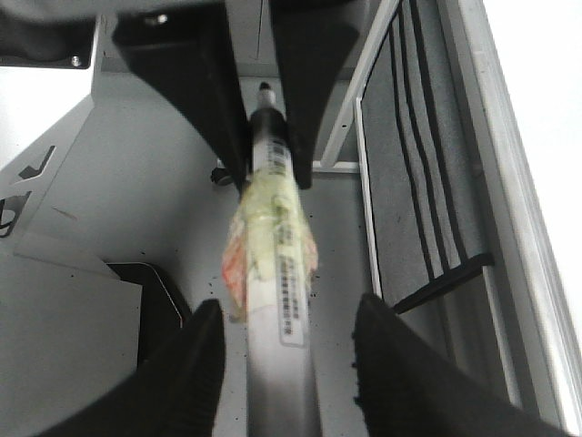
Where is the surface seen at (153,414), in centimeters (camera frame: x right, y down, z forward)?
(-2.1, 3.0, 6.6)

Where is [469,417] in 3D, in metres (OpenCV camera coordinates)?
(0.025, 0.030, 0.065)

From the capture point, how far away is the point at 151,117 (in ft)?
4.083

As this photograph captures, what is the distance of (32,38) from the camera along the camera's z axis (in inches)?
15.42

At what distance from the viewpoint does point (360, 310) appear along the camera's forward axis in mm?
110

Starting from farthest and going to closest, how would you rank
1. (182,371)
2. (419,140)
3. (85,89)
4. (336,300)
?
1. (336,300)
2. (419,140)
3. (85,89)
4. (182,371)

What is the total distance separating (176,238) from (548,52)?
940 mm

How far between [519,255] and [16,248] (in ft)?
1.844

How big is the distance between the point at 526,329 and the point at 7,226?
1.682ft

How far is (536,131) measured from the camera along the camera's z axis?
318 millimetres

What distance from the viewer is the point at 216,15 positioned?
0.367 ft

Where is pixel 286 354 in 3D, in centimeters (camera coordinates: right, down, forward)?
(-0.2, 3.0, 9.3)

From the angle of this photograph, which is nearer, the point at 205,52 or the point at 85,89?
the point at 205,52

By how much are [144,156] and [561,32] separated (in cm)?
105.8

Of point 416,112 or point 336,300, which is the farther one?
point 336,300

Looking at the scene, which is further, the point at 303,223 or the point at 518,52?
the point at 518,52

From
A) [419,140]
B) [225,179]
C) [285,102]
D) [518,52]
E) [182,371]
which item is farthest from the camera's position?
[225,179]

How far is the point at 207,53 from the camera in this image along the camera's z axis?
0.104 m

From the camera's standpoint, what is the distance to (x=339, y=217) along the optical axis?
118.1 centimetres

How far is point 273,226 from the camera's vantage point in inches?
4.46

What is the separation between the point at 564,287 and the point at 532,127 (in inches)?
4.49

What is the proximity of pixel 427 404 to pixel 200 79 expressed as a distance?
3.40 inches

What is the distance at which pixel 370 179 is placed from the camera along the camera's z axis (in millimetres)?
742
